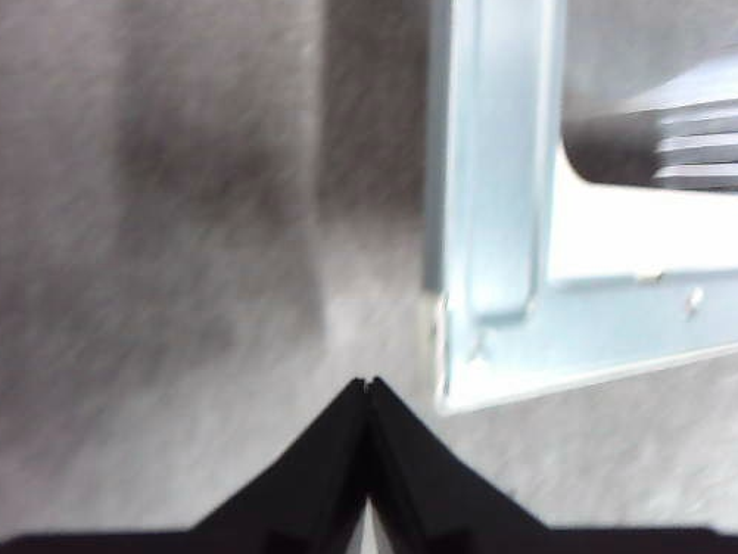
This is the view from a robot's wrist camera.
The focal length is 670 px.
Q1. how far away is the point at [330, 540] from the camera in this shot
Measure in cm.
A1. Its depth is about 8.7 centimetres.

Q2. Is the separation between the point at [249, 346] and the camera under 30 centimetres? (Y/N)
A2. Y

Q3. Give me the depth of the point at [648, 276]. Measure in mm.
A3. It's 160 millimetres away.

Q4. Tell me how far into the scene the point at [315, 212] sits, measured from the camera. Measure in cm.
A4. It's roughly 15.3 centimetres from the lens.

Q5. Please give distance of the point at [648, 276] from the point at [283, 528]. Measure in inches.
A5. They're about 4.5 inches apart.

